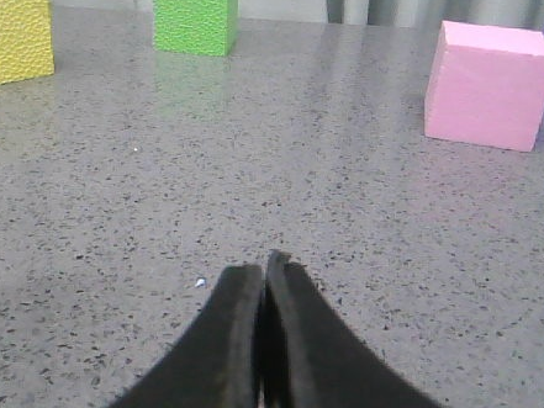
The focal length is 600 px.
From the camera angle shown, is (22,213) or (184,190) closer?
(22,213)

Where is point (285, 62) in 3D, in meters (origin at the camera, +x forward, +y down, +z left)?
(0.487, -0.116, -0.011)

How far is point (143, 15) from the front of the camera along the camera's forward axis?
1.908ft

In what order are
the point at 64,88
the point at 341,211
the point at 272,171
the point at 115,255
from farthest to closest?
the point at 64,88 → the point at 272,171 → the point at 341,211 → the point at 115,255

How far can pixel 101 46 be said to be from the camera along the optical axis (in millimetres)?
485

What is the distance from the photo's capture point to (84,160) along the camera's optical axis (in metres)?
0.312

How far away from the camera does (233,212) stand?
28.0cm

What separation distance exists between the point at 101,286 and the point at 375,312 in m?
0.102

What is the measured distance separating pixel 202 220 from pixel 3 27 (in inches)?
8.36

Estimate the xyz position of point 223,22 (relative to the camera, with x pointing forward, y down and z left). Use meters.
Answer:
(0.472, -0.144, 0.038)

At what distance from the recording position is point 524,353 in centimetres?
21.7

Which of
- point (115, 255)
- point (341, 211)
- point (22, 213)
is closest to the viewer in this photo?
point (115, 255)

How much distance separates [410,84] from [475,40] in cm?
10.9

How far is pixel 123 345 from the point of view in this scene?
0.204 m

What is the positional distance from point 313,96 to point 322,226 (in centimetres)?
16.8

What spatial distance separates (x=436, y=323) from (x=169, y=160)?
0.161 m

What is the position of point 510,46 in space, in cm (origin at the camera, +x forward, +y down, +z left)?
(34.8, -9.1, -13.7)

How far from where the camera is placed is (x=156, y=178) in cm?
30.2

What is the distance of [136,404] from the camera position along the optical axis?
0.071 m

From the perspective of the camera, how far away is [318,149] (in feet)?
1.134

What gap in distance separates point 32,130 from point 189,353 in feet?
0.948

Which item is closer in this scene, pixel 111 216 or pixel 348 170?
pixel 111 216

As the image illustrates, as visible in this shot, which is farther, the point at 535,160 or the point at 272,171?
the point at 535,160
